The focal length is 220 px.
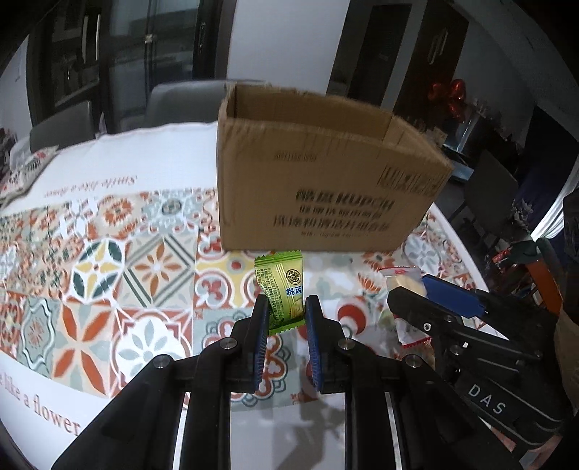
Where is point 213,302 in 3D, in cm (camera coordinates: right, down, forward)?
(-7.2, 5.6, 20.6)

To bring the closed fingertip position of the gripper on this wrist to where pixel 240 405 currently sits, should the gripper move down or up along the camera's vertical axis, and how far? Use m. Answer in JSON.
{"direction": "down", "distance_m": 0.099}

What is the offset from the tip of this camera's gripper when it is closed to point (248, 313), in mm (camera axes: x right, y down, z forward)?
(-36, 30, 75)

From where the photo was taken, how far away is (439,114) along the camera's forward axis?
1775 millimetres

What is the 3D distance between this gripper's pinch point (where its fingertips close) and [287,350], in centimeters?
8.4

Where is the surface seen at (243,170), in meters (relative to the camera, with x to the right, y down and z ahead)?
(-0.033, -0.058, 0.162)

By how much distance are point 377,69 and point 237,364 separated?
10.573 ft

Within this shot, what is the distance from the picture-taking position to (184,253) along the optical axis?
23.5 cm

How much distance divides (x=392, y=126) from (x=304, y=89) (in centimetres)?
109.9

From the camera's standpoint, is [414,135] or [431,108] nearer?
[414,135]

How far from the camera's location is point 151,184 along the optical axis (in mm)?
303

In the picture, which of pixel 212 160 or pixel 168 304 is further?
pixel 212 160

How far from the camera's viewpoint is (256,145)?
0.15 m

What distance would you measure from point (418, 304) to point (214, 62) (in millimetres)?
1363

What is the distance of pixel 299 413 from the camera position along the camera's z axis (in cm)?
15.1

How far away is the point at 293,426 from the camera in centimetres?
14.3

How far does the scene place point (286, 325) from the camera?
0.403 feet

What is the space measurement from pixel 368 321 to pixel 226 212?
18.4 cm

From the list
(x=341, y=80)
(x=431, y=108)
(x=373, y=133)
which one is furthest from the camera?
(x=341, y=80)

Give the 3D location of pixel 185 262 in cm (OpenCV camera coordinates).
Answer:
(-11.2, 1.9, 22.8)

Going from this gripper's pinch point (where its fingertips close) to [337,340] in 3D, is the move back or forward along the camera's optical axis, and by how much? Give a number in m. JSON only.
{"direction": "back", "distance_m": 0.046}

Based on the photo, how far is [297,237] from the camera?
23.8 centimetres

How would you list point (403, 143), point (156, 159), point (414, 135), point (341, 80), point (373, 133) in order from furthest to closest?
1. point (341, 80)
2. point (156, 159)
3. point (373, 133)
4. point (403, 143)
5. point (414, 135)

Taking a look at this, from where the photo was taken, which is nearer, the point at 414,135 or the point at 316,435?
the point at 316,435

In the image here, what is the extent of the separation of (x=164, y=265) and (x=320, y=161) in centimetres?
19.3

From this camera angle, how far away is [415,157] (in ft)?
0.53

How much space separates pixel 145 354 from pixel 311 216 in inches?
8.18
